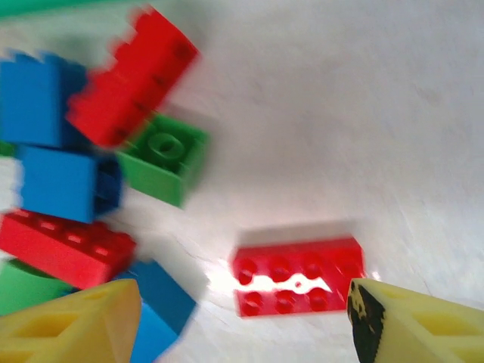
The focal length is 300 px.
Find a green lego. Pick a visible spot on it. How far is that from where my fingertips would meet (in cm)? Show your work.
Where the fingertips would meet: at (243, 294), depth: about 9.3 cm
Green lego: at (162, 162), depth: about 14.2 cm
Ahead = object depth - fingertip depth = 14.2 - 9.3 = 4.9 cm
Right of the fingertips: about -3.8 cm
Down from the fingertips: about -4.5 cm
Distance = sqrt(ahead^2 + right^2 + down^2) = sqrt(4.9^2 + (-3.8)^2 + (-4.5)^2) = 7.7 cm
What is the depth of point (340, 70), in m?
0.146
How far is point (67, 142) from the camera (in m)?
0.145
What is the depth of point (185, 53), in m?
0.141
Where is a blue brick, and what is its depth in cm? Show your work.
Position in the image: (74, 185)
Edges: (64, 217), (72, 151)
Size in the image = sqrt((72 - 64)^2 + (217 - 151)^2) = 66 px
Physical size: about 3.2 cm
Distance from the camera = focal length * physical size / size in the image = 300 * 3.2 / 66 = 14.5 cm
